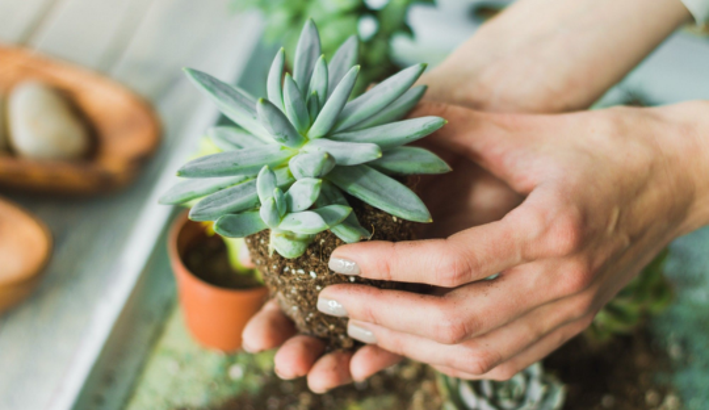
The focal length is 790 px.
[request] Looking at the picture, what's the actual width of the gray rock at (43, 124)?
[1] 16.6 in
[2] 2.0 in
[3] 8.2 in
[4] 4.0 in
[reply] 2
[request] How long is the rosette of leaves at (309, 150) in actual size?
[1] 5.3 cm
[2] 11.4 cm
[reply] 2
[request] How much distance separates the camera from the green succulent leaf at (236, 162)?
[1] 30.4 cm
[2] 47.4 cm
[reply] 1
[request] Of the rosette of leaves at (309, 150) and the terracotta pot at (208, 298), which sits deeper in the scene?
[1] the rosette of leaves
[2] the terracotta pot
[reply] 2
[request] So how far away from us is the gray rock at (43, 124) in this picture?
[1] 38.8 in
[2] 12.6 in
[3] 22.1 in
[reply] 3
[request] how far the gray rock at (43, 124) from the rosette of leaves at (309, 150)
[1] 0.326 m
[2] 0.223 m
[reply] 1
